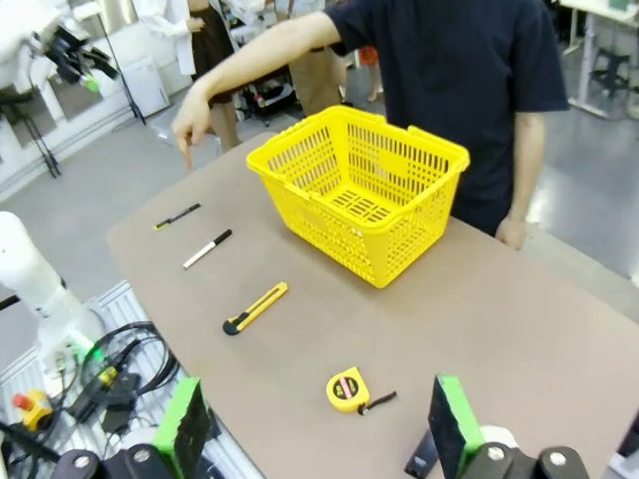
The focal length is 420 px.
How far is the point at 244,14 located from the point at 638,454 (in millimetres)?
2848

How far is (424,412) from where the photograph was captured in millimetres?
561

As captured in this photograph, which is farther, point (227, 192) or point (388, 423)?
point (227, 192)

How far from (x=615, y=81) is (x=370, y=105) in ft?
7.080

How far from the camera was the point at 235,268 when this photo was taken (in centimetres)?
84.8

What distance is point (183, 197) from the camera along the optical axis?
1082 millimetres

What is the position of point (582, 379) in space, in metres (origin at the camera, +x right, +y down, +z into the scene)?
(0.411, 0.212, 0.536)

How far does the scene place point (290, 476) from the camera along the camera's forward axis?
525 mm

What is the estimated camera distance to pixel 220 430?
734 mm

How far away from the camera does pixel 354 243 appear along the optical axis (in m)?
0.672

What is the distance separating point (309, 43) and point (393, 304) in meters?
0.574

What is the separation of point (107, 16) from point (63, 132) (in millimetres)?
1290

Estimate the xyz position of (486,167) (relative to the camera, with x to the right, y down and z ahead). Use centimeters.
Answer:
(36.3, -15.9, 85.6)

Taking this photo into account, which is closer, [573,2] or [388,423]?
[388,423]

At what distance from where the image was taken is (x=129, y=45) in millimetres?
3754

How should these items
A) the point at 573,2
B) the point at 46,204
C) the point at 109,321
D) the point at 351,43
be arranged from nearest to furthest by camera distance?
the point at 351,43
the point at 109,321
the point at 573,2
the point at 46,204

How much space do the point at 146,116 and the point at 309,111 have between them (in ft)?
7.901

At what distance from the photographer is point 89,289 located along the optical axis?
223.8 centimetres

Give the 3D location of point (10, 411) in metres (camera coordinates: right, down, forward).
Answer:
(-0.815, 0.443, 0.819)

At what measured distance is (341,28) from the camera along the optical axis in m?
0.846

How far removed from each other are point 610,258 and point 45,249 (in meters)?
3.649

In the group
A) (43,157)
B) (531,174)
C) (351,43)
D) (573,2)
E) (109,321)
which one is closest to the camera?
(531,174)

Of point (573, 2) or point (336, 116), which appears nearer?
point (336, 116)
